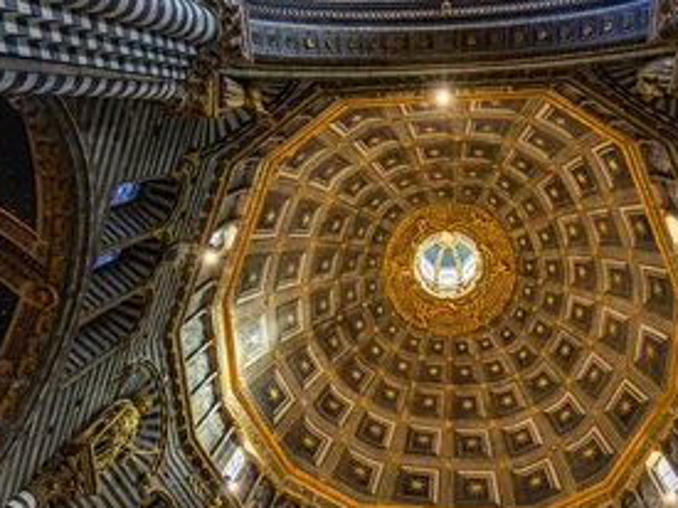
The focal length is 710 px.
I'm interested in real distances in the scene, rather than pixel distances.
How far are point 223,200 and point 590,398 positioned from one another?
14162mm

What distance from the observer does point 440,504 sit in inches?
926

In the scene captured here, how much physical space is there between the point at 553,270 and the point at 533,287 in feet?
3.40

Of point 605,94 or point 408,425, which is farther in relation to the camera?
point 408,425

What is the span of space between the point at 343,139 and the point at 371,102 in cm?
507

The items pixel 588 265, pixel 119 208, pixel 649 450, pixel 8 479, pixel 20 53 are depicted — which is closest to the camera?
pixel 20 53

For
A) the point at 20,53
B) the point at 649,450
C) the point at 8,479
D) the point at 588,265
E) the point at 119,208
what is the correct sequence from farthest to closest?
the point at 588,265
the point at 649,450
the point at 119,208
the point at 8,479
the point at 20,53

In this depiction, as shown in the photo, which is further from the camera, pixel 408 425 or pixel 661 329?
pixel 408 425

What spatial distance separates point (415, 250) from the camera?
2697 cm

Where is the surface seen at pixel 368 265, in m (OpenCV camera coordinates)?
(1.23, 0.48, 27.05)

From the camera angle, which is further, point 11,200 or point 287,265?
point 287,265

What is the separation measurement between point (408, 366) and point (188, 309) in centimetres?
1035

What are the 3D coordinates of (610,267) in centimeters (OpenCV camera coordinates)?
(923, 46, 2305)

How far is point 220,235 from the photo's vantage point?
779 inches

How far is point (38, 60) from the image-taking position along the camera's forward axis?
965 centimetres

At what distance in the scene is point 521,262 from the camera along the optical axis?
26.2 m

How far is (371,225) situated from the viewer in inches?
1047

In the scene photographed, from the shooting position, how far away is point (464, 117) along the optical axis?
76.9ft

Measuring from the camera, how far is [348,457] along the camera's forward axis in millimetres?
24434

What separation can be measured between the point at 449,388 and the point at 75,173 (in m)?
17.2

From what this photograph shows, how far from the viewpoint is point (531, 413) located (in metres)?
24.8

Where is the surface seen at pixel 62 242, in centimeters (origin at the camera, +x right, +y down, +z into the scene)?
(-484, -14, 1340)

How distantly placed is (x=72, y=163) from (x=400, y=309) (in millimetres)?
16062
